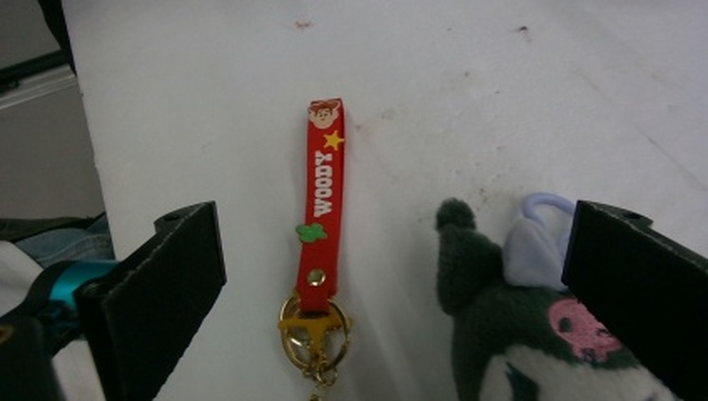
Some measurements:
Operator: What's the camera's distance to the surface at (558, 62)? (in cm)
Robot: 20.4 cm
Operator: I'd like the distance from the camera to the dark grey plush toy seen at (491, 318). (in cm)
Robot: 11.1 cm
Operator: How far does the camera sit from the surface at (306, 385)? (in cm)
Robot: 14.9 cm
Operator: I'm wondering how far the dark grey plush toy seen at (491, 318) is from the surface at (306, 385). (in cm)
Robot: 8.3 cm
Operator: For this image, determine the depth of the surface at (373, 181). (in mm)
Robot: 184 mm
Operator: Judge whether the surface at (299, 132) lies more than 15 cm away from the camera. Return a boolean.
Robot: true
